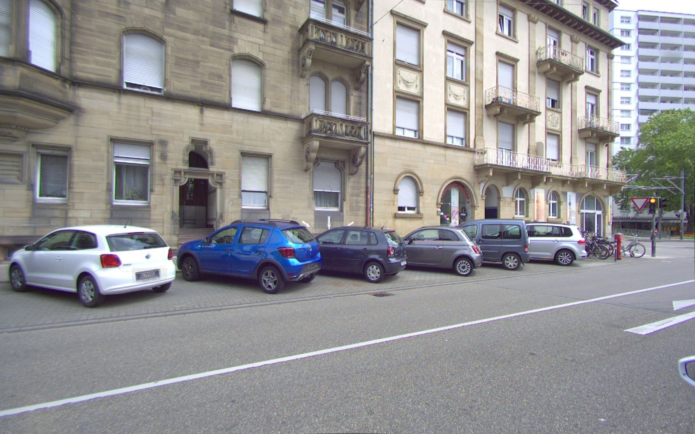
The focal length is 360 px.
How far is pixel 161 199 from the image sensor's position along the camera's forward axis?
490 inches

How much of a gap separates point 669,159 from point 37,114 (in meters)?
76.8

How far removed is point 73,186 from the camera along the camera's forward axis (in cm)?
1117

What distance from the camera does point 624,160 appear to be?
217 ft

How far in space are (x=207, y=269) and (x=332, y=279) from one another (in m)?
3.24

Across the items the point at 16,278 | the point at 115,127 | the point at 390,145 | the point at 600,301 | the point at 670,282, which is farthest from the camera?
the point at 390,145

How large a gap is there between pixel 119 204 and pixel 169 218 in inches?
61.4

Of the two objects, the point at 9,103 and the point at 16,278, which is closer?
the point at 16,278

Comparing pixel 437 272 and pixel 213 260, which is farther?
pixel 437 272

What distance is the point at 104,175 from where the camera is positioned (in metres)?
11.6

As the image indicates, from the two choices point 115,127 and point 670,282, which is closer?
point 670,282

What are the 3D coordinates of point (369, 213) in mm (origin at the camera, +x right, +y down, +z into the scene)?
(886, -254, 16802)

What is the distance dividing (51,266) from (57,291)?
86 centimetres

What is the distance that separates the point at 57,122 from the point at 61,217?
2824 mm

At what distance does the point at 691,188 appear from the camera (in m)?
70.1

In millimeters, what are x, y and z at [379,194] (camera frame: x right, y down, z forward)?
(1441, -1183, 17199)

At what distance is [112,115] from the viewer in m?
11.7

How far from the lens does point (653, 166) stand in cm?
6079

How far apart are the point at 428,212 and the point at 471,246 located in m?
7.54

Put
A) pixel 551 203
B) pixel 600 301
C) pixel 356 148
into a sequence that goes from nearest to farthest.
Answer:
pixel 600 301 → pixel 356 148 → pixel 551 203

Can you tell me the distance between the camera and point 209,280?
30.0 ft

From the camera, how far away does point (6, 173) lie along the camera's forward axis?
10.5 m

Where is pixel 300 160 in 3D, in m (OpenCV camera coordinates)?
(-2.08, -2.40, 15.06)
